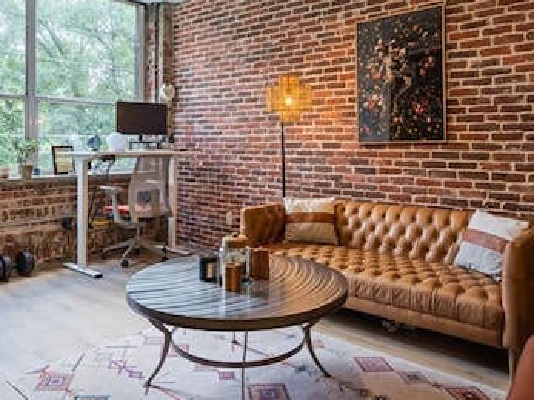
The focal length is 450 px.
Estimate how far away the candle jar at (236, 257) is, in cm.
222.7
